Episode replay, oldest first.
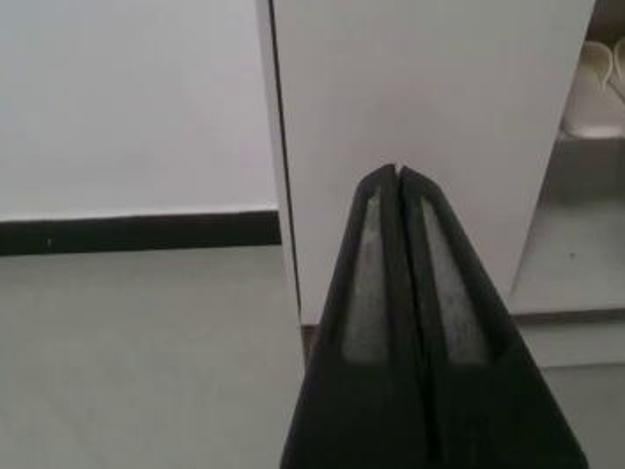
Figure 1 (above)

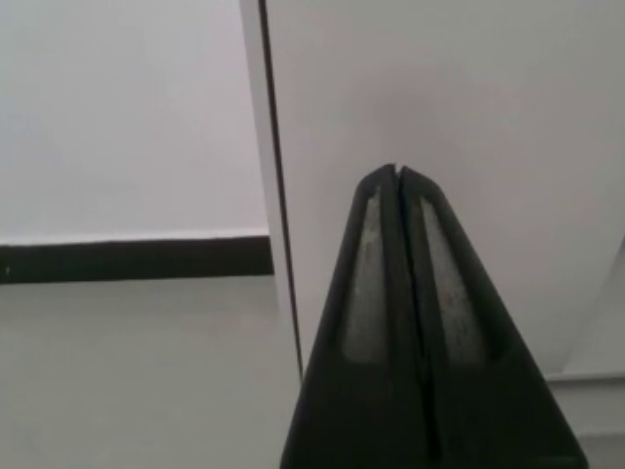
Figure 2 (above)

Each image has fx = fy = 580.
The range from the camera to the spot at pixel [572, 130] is 0.325 m.
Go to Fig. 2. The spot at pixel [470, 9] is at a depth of 0.272 m.
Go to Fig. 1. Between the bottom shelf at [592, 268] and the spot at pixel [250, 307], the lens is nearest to the bottom shelf at [592, 268].
